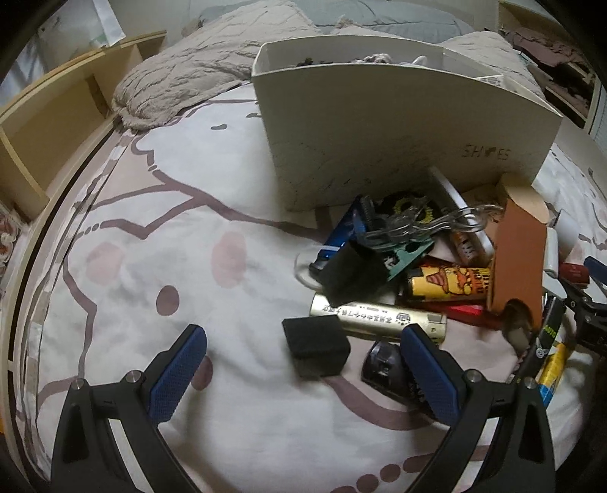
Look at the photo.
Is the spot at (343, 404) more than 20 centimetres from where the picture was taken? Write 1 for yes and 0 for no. 0
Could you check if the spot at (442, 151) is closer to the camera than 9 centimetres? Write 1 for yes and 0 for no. 0
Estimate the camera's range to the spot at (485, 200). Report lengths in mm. Around 155 millimetres.
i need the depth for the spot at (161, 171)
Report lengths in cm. Approximately 22.4 centimetres.
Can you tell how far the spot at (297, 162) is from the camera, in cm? Roughly 14.8 centimetres.
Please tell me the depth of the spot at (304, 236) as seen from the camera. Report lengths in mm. It's roughly 165 millimetres from the lens.
